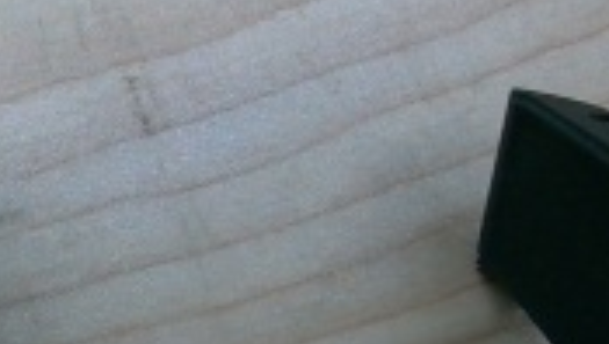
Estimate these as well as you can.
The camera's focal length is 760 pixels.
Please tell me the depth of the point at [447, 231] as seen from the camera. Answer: 4.5 inches
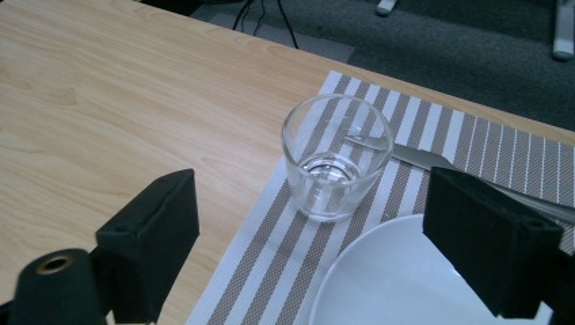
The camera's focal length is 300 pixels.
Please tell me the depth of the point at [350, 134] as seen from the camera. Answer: 9.3 inches
